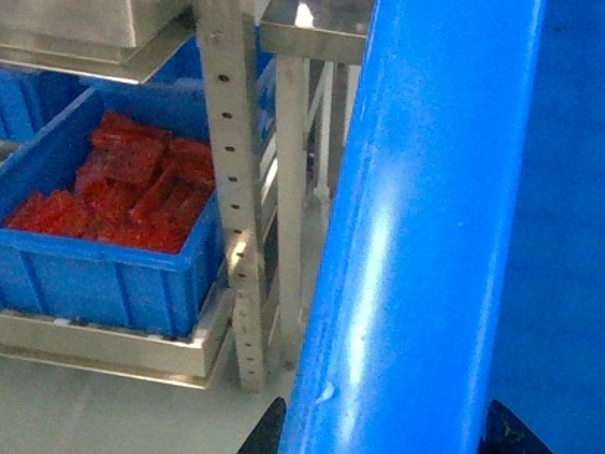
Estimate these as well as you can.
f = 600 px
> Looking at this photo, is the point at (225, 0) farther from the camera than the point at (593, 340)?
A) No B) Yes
B)
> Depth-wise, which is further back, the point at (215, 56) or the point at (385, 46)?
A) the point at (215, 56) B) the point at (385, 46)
A)
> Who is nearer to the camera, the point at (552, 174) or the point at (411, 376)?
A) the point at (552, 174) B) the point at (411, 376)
B)
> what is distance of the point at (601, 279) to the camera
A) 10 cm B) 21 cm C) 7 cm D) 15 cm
B)
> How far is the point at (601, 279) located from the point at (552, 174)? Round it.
5 cm
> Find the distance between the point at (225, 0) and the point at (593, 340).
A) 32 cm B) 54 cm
B)
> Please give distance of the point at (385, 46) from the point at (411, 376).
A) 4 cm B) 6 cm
A)
